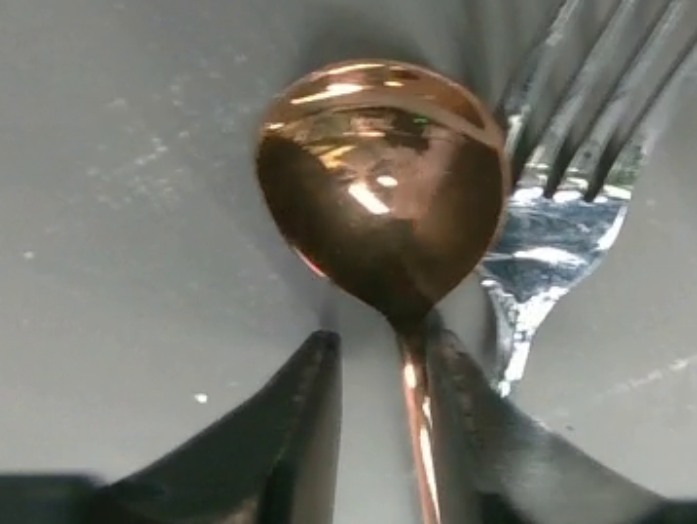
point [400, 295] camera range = 13.3 cm
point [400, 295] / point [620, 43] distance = 5.5 cm
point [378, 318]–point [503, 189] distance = 3.9 cm
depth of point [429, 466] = 16.4 cm
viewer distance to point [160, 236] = 14.1 cm
